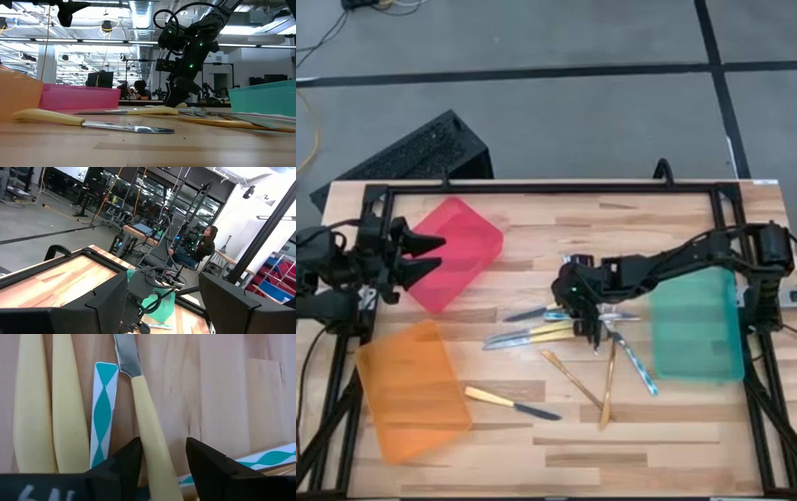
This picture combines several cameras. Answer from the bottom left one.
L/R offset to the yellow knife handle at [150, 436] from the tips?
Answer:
left: 10 millimeters
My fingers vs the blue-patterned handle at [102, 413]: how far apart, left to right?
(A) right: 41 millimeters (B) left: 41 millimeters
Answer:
B
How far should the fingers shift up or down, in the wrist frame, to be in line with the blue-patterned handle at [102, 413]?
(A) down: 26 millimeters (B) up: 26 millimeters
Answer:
B
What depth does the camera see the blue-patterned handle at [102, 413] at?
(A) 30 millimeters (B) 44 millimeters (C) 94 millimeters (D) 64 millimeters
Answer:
C
